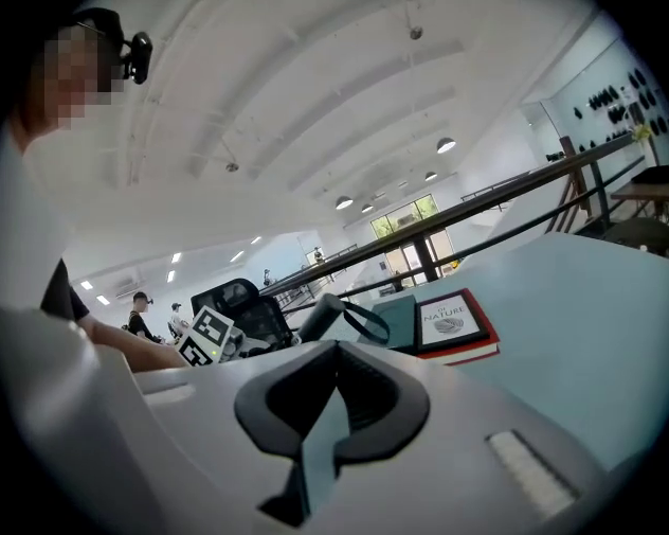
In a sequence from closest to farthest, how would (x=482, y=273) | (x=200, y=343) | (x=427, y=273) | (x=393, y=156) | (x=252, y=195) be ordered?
(x=200, y=343)
(x=482, y=273)
(x=427, y=273)
(x=252, y=195)
(x=393, y=156)

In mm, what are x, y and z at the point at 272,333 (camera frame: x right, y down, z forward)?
(-341, 362, 818)

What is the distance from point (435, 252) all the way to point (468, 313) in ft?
25.158

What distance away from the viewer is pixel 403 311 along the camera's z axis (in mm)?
437

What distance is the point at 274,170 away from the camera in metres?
3.599

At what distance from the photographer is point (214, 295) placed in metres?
0.686

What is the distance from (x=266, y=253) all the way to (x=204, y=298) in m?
6.160

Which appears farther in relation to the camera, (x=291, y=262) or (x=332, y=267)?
(x=291, y=262)

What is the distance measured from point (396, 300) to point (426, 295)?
165 millimetres

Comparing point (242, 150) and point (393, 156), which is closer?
point (242, 150)

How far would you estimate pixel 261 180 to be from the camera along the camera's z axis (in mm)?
3724

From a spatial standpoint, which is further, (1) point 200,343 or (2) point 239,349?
(2) point 239,349

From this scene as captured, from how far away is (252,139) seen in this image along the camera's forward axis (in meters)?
2.383

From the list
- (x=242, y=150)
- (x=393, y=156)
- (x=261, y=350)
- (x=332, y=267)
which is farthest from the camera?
(x=393, y=156)

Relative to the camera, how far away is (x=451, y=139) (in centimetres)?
257.2

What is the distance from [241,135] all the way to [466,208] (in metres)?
3.518

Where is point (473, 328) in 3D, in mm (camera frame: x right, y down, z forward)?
(290, 132, 258)

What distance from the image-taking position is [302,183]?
461.9 cm

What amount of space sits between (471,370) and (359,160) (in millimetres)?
5588

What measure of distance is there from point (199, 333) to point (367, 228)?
7333 mm

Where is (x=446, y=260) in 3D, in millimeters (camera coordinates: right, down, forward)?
(584, -35, 730)

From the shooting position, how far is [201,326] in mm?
197

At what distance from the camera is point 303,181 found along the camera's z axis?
4567 mm
